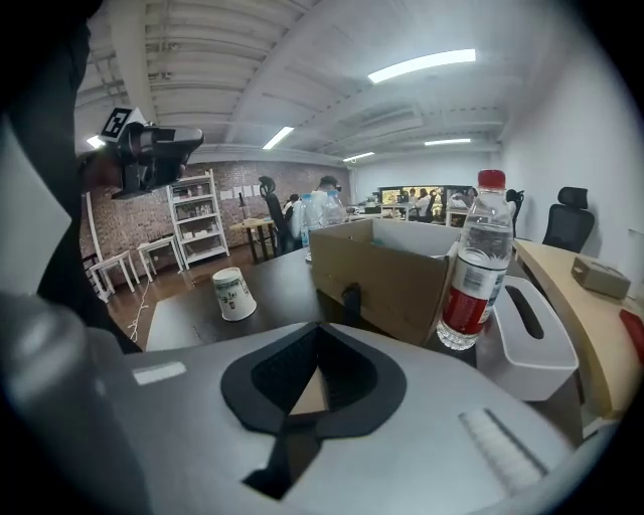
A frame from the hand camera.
lens-to-spot at pixel (260, 121) distance (feet): 8.4
distance camera to the spot at pixel (267, 151) (feet): 12.3
the spot at pixel (322, 307) observed depth (feet): 0.9
lens-to-spot at pixel (299, 168) distance (feet): 15.2
distance camera to the spot at pixel (313, 223) (feet): 1.6
the spot at pixel (373, 181) range from camera (feet): 17.0
